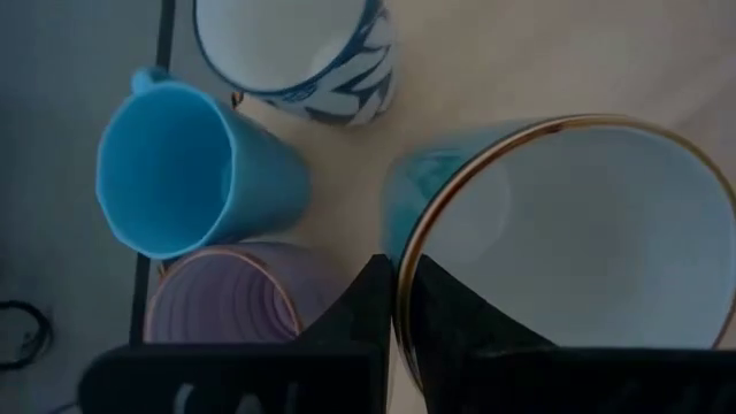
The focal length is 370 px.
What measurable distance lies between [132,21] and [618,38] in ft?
6.306

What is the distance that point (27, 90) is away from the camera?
1.719 m

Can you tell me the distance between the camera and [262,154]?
19.4 centimetres

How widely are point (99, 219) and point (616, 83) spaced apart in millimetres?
1859

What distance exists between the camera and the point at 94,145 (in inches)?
62.43

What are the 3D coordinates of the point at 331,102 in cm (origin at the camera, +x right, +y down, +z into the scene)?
(-1.8, -5.1, 17.5)

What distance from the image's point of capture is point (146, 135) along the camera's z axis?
20.0 centimetres

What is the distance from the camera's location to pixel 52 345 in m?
1.592

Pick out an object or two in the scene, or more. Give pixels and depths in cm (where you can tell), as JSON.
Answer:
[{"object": "blue mug", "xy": [184, 173], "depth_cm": 22.6}, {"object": "gold-rim mug", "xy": [575, 230]}]

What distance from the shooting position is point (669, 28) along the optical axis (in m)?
0.207

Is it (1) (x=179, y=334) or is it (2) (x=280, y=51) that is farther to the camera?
(1) (x=179, y=334)

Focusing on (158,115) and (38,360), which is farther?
(38,360)

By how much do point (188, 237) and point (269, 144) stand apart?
0.226 feet

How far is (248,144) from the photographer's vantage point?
181mm

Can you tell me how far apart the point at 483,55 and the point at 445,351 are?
21.4 centimetres

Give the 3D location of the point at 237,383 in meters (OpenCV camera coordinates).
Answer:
(-0.013, 0.016, 0.035)

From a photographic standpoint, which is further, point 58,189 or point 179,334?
point 58,189

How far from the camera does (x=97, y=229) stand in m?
1.554
